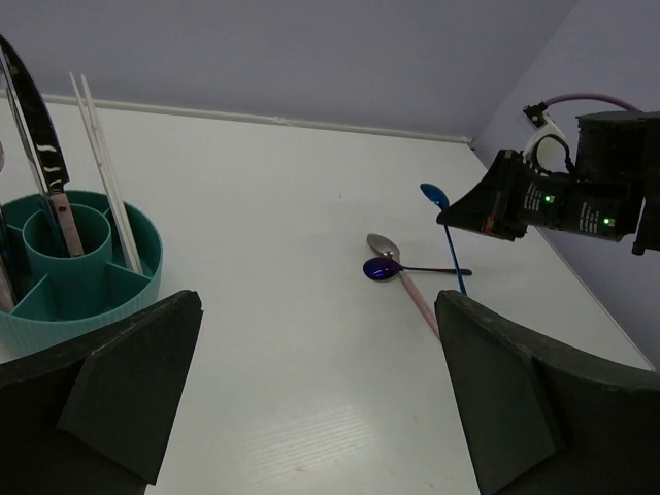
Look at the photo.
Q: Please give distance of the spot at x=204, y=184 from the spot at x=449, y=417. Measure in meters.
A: 0.453 meters
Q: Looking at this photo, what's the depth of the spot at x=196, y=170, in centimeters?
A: 59.6 centimeters
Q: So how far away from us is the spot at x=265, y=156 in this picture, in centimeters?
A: 67.7 centimeters
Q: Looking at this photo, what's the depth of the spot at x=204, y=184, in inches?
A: 23.0 inches
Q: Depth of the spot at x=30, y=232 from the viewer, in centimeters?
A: 33.1 centimeters
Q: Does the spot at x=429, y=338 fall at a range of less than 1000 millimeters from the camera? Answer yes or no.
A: yes
